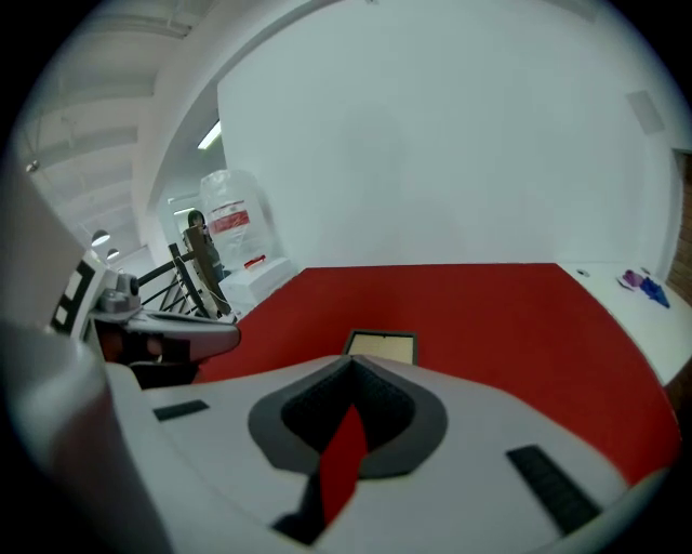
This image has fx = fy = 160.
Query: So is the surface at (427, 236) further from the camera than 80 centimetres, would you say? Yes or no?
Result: No.
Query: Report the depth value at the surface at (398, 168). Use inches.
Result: ~20.4 inches.
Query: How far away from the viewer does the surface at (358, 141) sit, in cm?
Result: ~51.6 centimetres.
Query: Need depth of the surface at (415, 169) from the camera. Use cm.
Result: ~49.8 centimetres.
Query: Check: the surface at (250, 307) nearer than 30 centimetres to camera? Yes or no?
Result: No.
